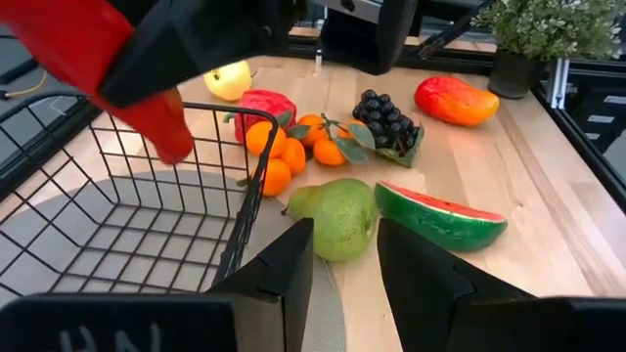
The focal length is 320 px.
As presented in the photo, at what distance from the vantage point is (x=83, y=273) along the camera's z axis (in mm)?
300

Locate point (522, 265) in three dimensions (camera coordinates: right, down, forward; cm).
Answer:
(21.5, 8.9, 32.6)

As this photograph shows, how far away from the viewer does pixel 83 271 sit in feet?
0.99

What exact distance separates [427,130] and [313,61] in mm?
316

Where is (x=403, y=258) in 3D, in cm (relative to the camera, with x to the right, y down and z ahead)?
(2.2, 2.0, 8.0)

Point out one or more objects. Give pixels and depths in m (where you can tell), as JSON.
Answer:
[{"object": "yellow fruit", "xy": [227, 80], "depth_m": 0.511}, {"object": "red fruit", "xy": [266, 103]}]

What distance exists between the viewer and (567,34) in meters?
0.45

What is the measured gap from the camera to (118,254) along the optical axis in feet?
1.04

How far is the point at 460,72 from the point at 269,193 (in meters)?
0.52

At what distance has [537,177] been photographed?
42.9 cm

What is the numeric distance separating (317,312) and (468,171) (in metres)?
0.29

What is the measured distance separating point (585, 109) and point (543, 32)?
31.6 centimetres

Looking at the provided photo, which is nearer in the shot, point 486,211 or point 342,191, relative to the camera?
point 342,191

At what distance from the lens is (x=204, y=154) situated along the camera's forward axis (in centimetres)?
44.3

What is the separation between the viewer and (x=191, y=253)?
32.0cm

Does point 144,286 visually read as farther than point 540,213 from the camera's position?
No

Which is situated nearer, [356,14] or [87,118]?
[356,14]

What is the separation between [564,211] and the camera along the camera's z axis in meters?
0.38
